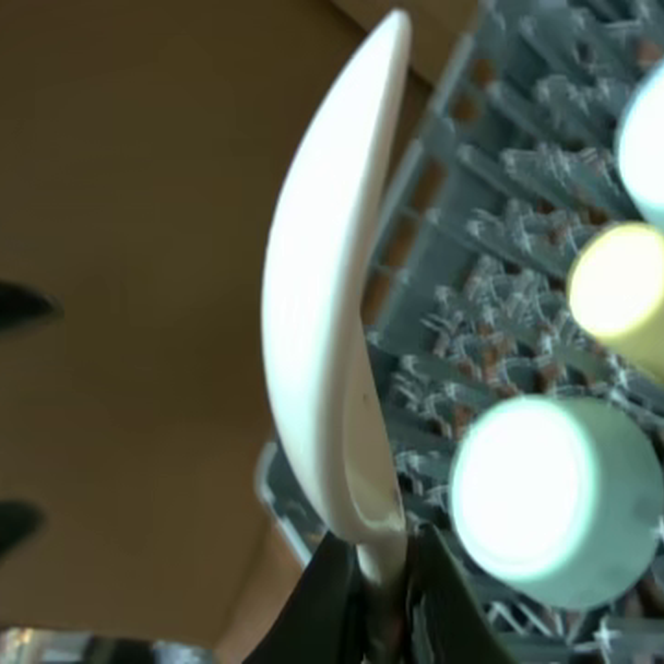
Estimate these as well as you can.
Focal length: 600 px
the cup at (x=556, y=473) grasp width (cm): 11
